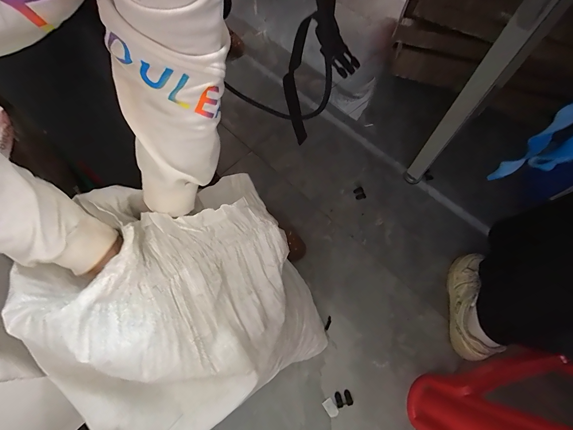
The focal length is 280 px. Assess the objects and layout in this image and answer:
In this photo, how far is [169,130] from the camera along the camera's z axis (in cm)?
27.1

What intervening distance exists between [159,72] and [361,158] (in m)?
0.714

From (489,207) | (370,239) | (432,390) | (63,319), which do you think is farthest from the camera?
(489,207)

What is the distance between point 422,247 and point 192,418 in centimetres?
65.0

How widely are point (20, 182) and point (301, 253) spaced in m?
0.576

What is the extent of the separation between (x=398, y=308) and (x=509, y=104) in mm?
734

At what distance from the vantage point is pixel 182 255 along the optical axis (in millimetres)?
356

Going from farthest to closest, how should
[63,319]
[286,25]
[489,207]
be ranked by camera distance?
1. [286,25]
2. [489,207]
3. [63,319]

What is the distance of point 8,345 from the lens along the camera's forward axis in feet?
1.086

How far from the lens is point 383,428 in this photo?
0.590 m

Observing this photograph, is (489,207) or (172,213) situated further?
(489,207)

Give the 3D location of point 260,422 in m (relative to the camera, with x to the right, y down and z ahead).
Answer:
(-0.057, 0.452, 0.602)

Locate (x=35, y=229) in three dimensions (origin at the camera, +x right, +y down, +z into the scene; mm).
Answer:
(-259, 15, 286)

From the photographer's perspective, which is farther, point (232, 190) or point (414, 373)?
point (414, 373)

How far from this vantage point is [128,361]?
299mm

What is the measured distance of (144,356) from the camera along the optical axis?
305mm

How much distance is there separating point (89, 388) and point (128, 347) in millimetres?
108

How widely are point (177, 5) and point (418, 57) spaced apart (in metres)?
0.895

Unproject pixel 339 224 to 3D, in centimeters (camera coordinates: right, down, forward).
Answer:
(15.1, 2.6, 78.9)

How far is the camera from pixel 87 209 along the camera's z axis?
1.159ft

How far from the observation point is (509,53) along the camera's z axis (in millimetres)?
472

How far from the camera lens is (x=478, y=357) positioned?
1.979 ft

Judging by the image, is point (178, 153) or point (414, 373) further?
point (414, 373)
